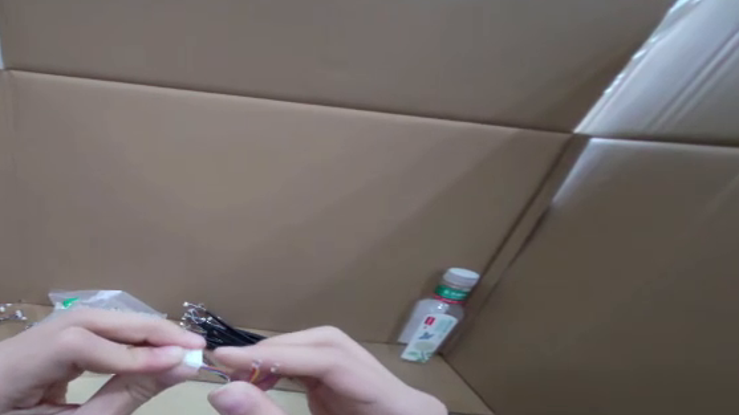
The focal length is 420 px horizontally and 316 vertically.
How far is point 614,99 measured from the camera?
689 millimetres

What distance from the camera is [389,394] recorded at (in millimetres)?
150

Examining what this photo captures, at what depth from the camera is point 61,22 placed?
0.498 m

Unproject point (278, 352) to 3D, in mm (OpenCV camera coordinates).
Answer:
(-29, 70, 147)

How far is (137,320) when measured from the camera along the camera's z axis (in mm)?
129

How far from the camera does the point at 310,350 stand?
154 millimetres

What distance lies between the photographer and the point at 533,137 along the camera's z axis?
2.306 feet

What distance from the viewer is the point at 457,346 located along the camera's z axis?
2.427ft

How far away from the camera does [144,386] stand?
12.5 centimetres

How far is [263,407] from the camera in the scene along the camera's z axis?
5.05 inches

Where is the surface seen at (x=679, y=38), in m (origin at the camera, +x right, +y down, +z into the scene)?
(0.281, -0.205, 0.663)
